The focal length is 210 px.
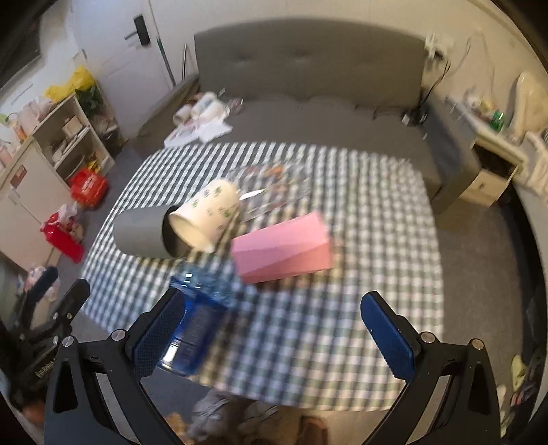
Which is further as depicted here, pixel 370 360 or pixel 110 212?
pixel 110 212

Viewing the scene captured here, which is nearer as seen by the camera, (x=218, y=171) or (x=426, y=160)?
(x=218, y=171)

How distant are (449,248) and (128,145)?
2517 mm

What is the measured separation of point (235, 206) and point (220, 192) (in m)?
0.030

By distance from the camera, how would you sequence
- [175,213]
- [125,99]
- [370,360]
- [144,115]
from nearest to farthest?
[370,360], [175,213], [144,115], [125,99]

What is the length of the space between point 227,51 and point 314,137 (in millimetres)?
689

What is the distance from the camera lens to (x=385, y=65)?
0.639 meters

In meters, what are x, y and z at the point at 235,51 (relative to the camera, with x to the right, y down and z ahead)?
(-0.197, -0.898, 0.764)

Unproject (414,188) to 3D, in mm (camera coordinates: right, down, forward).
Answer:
(237, -70, 296)

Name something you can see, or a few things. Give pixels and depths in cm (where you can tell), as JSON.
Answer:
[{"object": "pink faceted cup", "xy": [284, 248], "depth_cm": 20.6}, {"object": "blue water bottle", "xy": [199, 318]}, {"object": "grey cup", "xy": [144, 233], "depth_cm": 22.4}, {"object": "grey sofa", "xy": [308, 68], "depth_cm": 77.1}, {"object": "checked tablecloth", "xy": [360, 192], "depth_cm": 30.1}]

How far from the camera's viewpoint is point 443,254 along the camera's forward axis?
2.359ft

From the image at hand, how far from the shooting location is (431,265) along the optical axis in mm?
226

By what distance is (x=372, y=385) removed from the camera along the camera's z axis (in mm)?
163

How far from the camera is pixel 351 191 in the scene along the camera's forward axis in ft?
0.981

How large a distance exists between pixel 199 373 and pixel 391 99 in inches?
45.98

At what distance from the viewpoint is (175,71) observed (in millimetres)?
943

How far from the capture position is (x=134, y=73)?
96.8 centimetres

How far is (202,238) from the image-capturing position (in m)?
0.275
